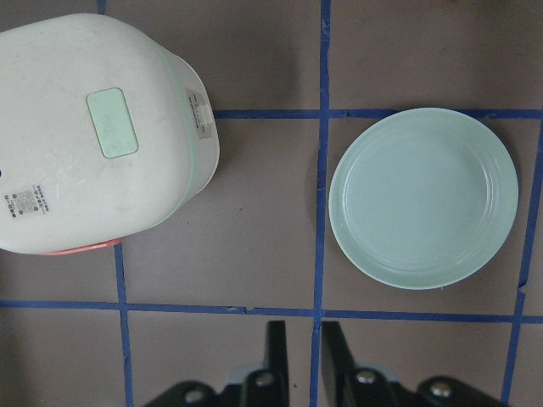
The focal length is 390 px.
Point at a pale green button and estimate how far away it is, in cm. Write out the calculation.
Pixel: (108, 108)
Edge pixels: (103, 90), (121, 155)
Size in pixels = sqrt((121 - 103)^2 + (155 - 90)^2) = 67 px
Actual size ≈ 4.5 cm
Depth = focal length * actual size / size in pixels = 390 * 4.5 / 67 = 26.2 cm
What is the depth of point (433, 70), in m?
0.421
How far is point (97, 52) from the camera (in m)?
0.261
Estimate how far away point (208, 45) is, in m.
0.430
